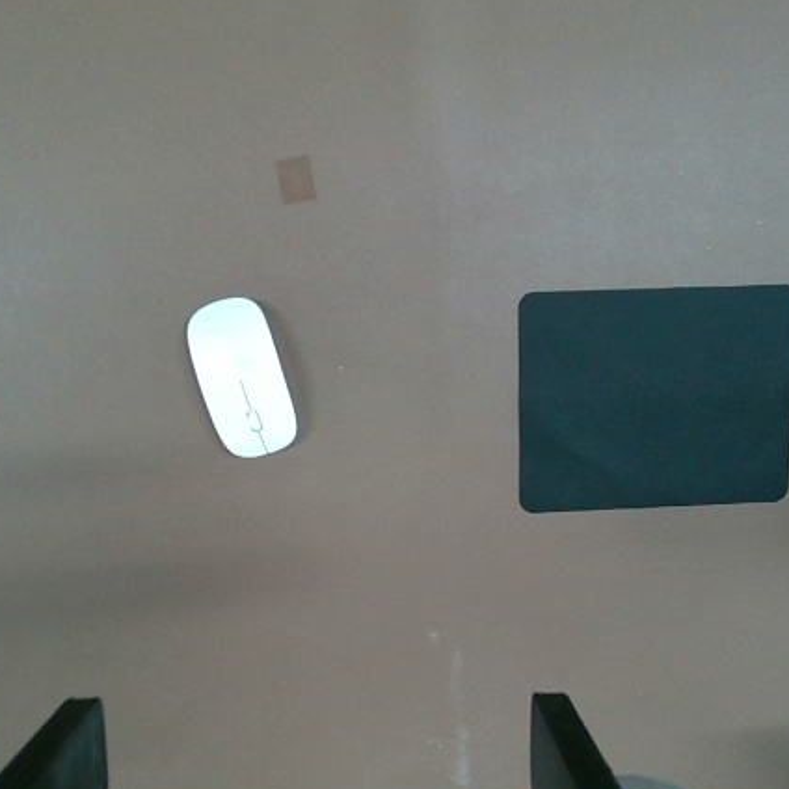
- Up or down in image to aim the fingers at the mouse at <231, 343>: up
- forward distance from the gripper tips along the gripper's pointing direction to the mouse at <231, 343> (mm): 352
- the mouse at <231, 343> offset left or right of the fingertips (mm; use signs: + is left): 85
